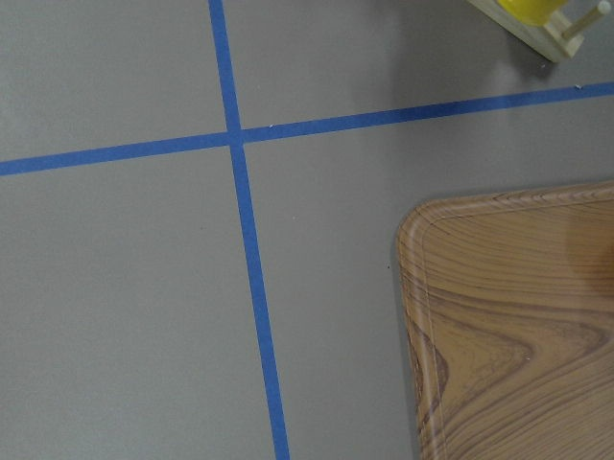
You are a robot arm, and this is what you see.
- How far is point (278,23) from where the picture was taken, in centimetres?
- Depth: 32.4cm.
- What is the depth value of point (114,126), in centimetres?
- It's 31.5cm away.
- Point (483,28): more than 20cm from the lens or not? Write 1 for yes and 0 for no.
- 1
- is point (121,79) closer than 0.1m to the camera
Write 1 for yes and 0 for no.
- 0
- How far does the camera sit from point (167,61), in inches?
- Estimated at 12.5in.
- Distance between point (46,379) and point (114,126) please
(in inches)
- About 7.2in.
